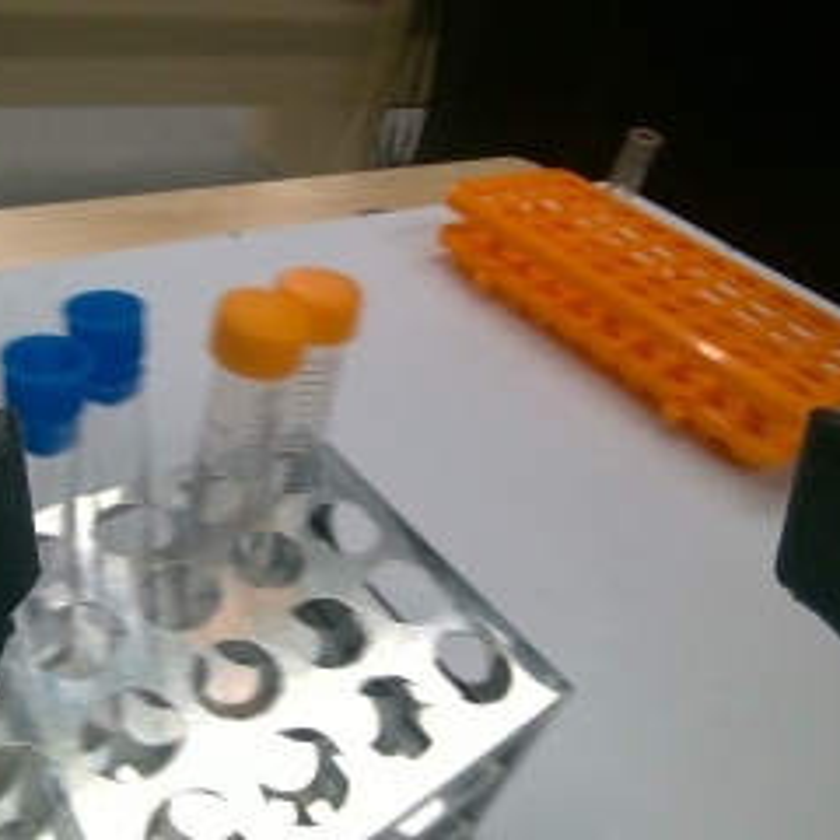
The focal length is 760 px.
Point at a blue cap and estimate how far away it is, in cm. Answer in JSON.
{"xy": [43, 362], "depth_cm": 13.6}
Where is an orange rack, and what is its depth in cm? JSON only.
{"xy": [715, 341], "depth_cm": 37.4}
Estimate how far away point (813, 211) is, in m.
1.066
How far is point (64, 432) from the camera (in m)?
0.137
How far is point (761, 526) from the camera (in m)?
0.348
